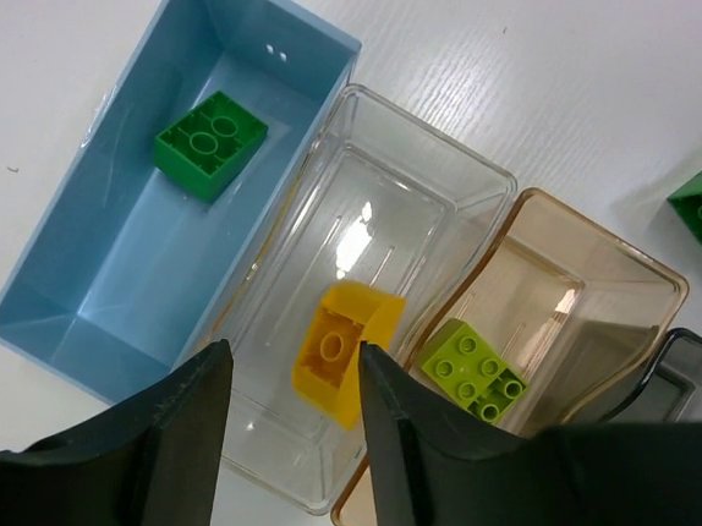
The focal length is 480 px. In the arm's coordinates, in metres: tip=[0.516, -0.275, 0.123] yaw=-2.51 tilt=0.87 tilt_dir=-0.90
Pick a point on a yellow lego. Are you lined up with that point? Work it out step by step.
Yellow lego: at (355, 312)
Going straight down, the gripper lands at: (307, 333)
Gap right in the image ≈ 0.023 m
Gap up in the image ≈ 0.011 m
Image right, in the arm's axes = (cos(yaw), sin(yaw)) = (cos(-2.51), sin(-2.51)) = (-0.807, -0.590)
Image up, in the arm's axes = (-sin(yaw), cos(yaw)) = (0.590, -0.807)
Move = gap right * image right + gap up * image up = 0.023 * (-0.807, -0.590) + 0.011 * (0.590, -0.807) = (-0.012, -0.022) m
New position = tip + move = (0.516, -0.275) + (-0.012, -0.022) = (0.504, -0.297) m
Distance to move = sqrt((-0.012)^2 + (-0.022)^2) = 0.025 m
Lined up (within 0.02 m)? 0.025 >= 0.02, so no
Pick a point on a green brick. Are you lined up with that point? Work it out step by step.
Green brick: at (203, 152)
Going straight down, the gripper lands at: (307, 333)
Gap right in the image ≈ -0.046 m
Gap up in the image ≈ 0.084 m
Image right, in the arm's axes = (cos(yaw), sin(yaw)) = (cos(-2.51), sin(-2.51)) = (-0.807, -0.590)
Image up, in the arm's axes = (-sin(yaw), cos(yaw)) = (0.590, -0.807)
Move = gap right * image right + gap up * image up = -0.046 * (-0.807, -0.590) + 0.084 * (0.590, -0.807) = (0.087, -0.041) m
New position = tip + move = (0.516, -0.275) + (0.087, -0.041) = (0.603, -0.316) m
Distance to move = sqrt(0.087^2 + (-0.041)^2) = 0.096 m
Lined up (within 0.02 m)? 0.096 >= 0.02, so no
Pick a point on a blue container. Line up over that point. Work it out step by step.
Blue container: at (113, 290)
Going straight down, the gripper lands at: (307, 333)
Gap right in the image ≈ -0.102 m
Gap up in the image ≈ 0.021 m
Image right, in the arm's axes = (cos(yaw), sin(yaw)) = (cos(-2.51), sin(-2.51)) = (-0.807, -0.590)
Image up, in the arm's axes = (-sin(yaw), cos(yaw)) = (0.590, -0.807)
Move = gap right * image right + gap up * image up = -0.102 * (-0.807, -0.590) + 0.021 * (0.590, -0.807) = (0.095, 0.043) m
New position = tip + move = (0.516, -0.275) + (0.095, 0.043) = (0.611, -0.232) m
Distance to move = sqrt(0.095^2 + 0.043^2) = 0.104 m
Lined up before moving (within 0.02 m)? 0.104 >= 0.02, so no
